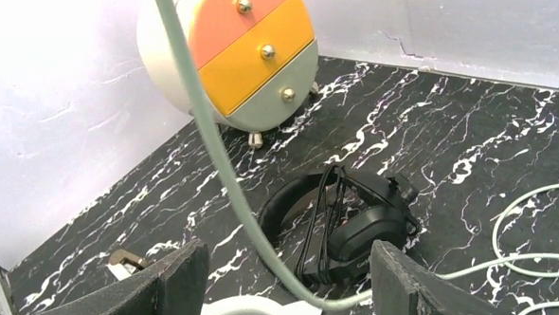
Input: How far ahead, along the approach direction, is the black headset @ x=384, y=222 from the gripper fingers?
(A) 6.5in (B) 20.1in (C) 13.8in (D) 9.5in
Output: A
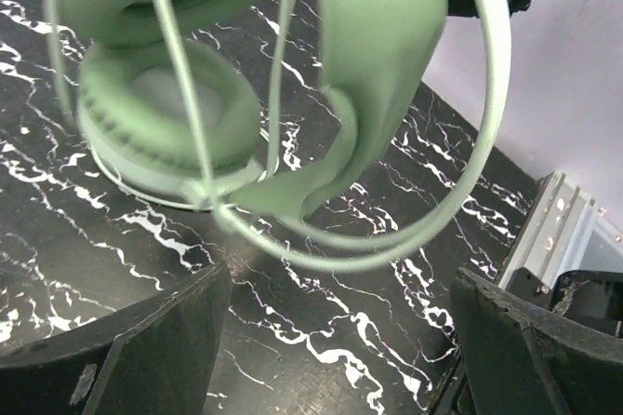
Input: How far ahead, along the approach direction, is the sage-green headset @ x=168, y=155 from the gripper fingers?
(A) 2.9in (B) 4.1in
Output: A
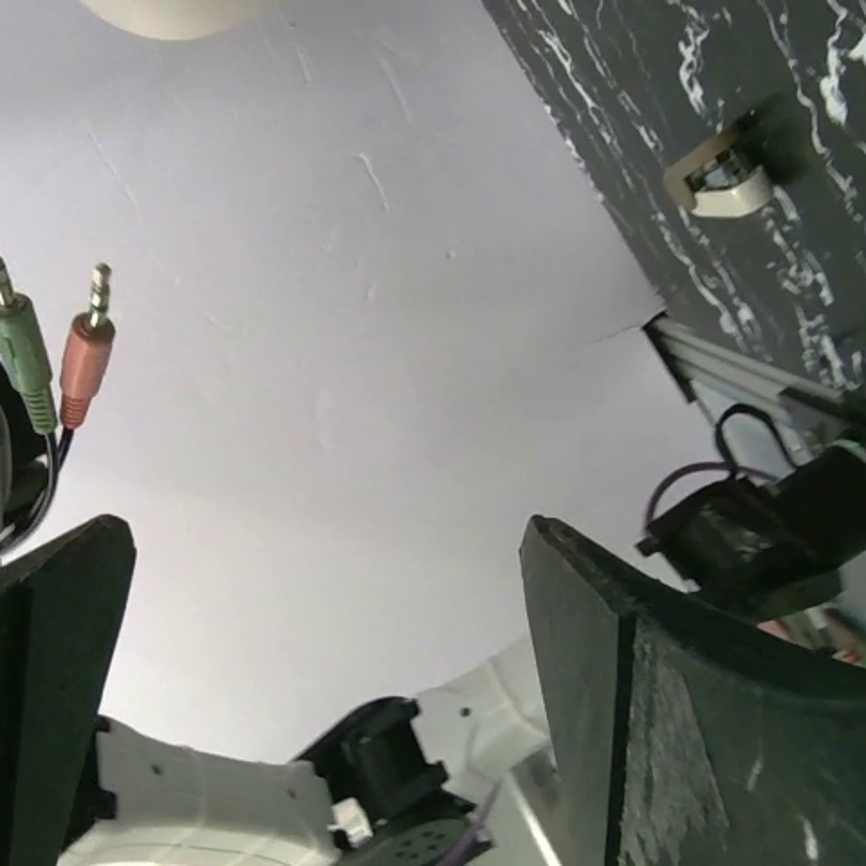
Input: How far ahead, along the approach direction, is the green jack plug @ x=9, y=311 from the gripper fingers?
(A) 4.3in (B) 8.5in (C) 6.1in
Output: A
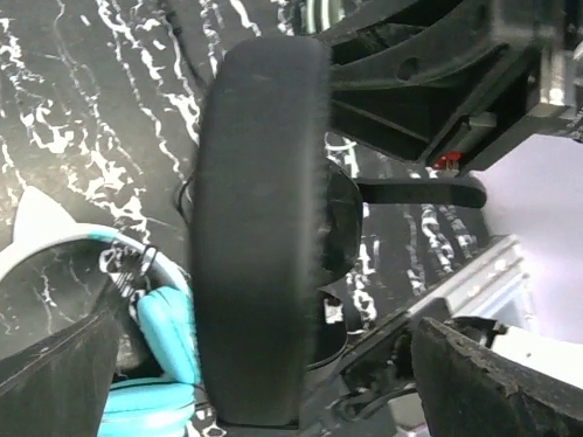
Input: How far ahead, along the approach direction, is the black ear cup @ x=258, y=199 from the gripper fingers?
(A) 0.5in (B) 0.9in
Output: B
